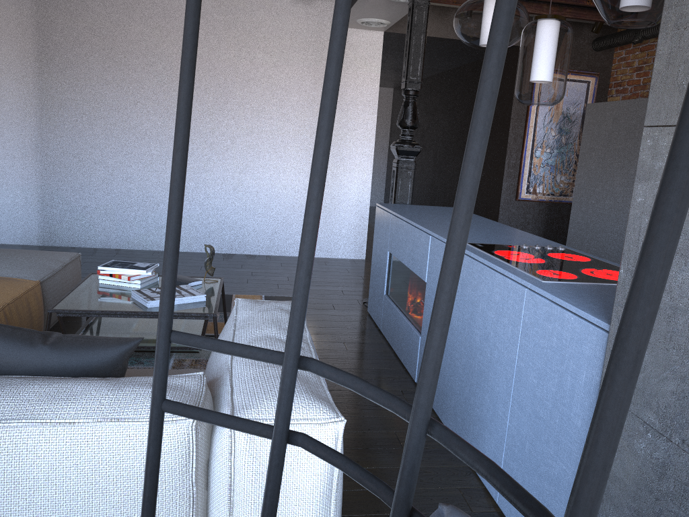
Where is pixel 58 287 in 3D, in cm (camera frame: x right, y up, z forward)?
(-178, -15, 372)

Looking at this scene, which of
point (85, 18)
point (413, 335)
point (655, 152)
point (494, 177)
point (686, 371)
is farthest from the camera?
point (494, 177)

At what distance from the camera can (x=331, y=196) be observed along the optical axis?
6.46 metres

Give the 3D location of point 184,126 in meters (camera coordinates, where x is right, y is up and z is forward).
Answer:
(-0.13, 0.11, 0.48)

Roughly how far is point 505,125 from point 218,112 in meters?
3.17

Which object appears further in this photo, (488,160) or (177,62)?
(488,160)

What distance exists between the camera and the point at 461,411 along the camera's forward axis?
2.54 meters

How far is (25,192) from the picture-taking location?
598 cm

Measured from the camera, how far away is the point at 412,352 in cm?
330

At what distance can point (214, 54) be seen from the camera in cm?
599

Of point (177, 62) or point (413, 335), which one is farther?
point (177, 62)

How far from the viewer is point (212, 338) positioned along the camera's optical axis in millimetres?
484

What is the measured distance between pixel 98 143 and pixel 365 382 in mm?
6238

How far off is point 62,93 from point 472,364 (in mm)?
5168

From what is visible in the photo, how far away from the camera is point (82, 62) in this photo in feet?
19.1

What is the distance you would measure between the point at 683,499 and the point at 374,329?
295cm

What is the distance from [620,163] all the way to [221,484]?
4970 mm

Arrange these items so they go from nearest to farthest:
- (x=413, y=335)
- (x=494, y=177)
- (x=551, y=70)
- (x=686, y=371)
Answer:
(x=686, y=371)
(x=551, y=70)
(x=413, y=335)
(x=494, y=177)

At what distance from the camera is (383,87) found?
12.0m

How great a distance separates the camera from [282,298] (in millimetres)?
4739

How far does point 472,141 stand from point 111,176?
629cm

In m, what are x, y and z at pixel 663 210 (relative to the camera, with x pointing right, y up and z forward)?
(0.12, 0.02, 0.22)
